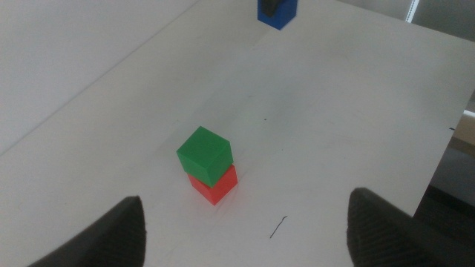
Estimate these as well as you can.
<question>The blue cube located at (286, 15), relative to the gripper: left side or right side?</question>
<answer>With respect to the fingers, the blue cube located at (286, 15) is located on the right.</answer>
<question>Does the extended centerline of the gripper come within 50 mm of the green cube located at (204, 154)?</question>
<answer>no</answer>
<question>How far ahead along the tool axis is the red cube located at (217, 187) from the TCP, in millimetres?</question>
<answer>The along-axis distance from the fingertips to the red cube located at (217, 187) works out to 310 mm.</answer>
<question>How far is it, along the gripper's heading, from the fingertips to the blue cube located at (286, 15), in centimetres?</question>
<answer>The blue cube located at (286, 15) lies ahead of the gripper tips, along the gripper axis, by 41.1 cm.</answer>
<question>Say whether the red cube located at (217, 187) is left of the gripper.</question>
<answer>yes</answer>
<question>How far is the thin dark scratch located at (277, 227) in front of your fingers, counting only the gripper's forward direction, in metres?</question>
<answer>The approach-axis offset between the TCP and the thin dark scratch located at (277, 227) is 0.291 m.</answer>
